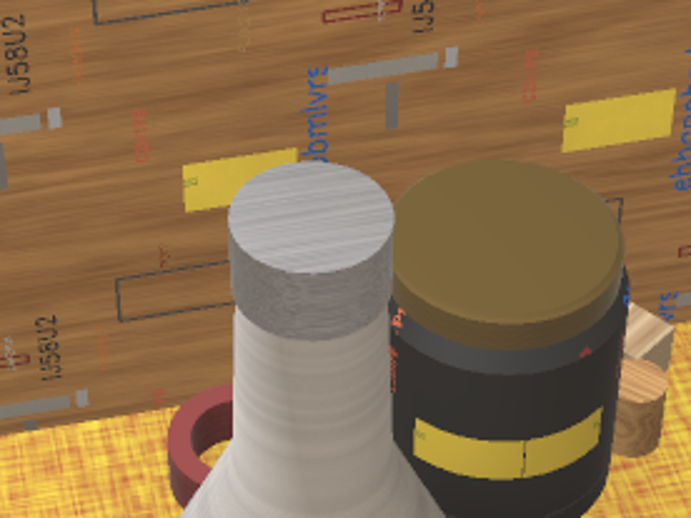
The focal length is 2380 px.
* **the jar @ (506, 344) z-depth:** 70 centimeters
* **the cylinder @ (639, 409) z-depth:** 78 centimeters
* **the spot at pixel (647, 349) z-depth:** 80 centimeters
